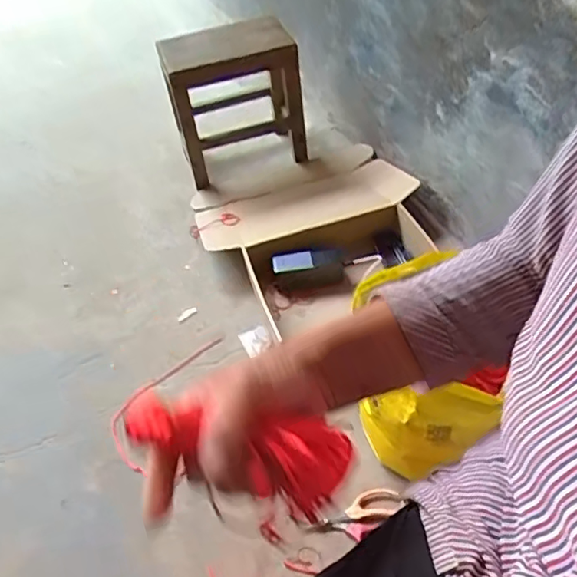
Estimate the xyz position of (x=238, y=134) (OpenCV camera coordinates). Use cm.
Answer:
(-10.6, -32.5, 118.3)

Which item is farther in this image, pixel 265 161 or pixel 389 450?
pixel 265 161

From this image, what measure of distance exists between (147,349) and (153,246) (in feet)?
1.06

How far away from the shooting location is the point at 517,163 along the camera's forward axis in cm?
85.4

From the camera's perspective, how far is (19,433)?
2.904 feet

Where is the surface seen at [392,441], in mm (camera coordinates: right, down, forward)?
(132, 194, 715)

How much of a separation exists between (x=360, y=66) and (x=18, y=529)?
1.02m

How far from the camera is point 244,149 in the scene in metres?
1.23

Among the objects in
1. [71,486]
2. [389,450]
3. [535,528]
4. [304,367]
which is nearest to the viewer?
[535,528]

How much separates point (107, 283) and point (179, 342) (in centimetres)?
23.1

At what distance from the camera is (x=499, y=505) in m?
0.34

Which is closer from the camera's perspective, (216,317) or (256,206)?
(216,317)

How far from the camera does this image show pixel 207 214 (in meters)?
1.19

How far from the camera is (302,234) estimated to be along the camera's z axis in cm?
105.0

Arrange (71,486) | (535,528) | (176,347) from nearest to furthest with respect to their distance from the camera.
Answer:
(535,528) → (71,486) → (176,347)

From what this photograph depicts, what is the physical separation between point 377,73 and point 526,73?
15.61 inches

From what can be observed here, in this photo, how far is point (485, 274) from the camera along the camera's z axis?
0.42 metres

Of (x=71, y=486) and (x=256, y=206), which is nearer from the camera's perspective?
(x=71, y=486)

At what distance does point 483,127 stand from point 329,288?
0.37 metres

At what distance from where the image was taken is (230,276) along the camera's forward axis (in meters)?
1.14

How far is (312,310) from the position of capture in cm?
101.6

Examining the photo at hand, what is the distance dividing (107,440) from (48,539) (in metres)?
0.15

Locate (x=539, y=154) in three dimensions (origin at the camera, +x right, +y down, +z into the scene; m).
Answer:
(0.364, -0.194, 0.816)
